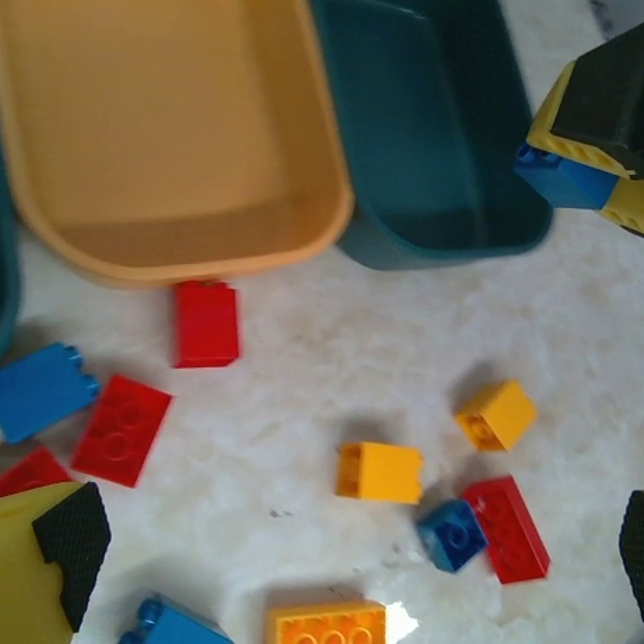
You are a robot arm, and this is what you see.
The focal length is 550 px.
If I'm facing the camera, should I look to my right or left of the blue brick located at (41, 389) to find the yellow brick located at (500, 412)?
left
If tape were laid horizontally from the left edge of the picture, which would it reach using less tape, the blue brick located at (41, 389) or the yellow brick located at (500, 412)?
the blue brick
Assuming they are the same real size, which would fill less of this camera's frame, the blue brick located at (41, 389) or the yellow brick located at (500, 412)?
the yellow brick
